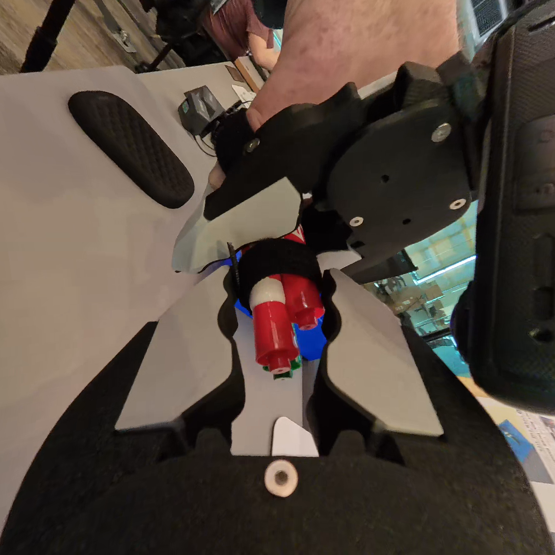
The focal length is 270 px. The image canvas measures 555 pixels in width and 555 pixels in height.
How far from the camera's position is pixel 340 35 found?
101mm

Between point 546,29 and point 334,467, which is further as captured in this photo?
point 546,29

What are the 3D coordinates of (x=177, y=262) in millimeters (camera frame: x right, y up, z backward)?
(-56, 7, -152)

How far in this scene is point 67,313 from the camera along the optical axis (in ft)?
0.805

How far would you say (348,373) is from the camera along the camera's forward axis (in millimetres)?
72

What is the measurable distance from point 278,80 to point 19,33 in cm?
200.5

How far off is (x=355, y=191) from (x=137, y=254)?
0.314 metres

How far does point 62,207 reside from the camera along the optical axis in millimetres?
294

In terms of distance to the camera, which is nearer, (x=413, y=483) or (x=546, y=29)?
(x=413, y=483)

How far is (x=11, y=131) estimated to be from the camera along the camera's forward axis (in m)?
0.290

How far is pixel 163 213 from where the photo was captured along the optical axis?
42.0 cm

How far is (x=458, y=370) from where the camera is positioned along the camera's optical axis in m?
3.981

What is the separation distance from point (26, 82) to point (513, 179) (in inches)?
19.21

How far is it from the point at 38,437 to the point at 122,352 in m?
0.195

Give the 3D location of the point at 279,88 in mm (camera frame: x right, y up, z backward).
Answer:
(1, 73, -110)

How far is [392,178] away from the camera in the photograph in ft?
0.337

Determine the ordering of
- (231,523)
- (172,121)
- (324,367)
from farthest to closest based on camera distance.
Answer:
1. (172,121)
2. (324,367)
3. (231,523)

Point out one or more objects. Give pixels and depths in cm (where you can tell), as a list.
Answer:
- white table [28,250]: 24.6 cm
- black strap [276,260]: 12.3 cm
- green cap [296,365]
